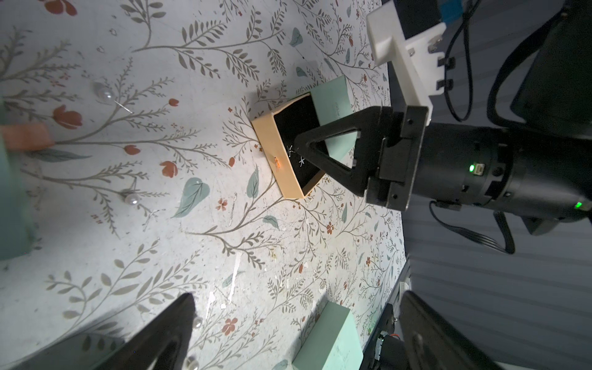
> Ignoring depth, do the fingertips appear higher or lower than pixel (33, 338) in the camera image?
The fingertips are higher in the camera image.
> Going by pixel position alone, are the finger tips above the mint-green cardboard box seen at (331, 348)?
Yes.
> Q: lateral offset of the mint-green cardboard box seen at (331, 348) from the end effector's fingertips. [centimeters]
Looks like 4.3 cm right.
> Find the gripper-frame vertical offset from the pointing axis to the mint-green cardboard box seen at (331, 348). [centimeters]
It's 18.7 cm down in the gripper's frame.
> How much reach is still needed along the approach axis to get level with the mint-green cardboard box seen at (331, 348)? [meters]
Something like 0.076 m.
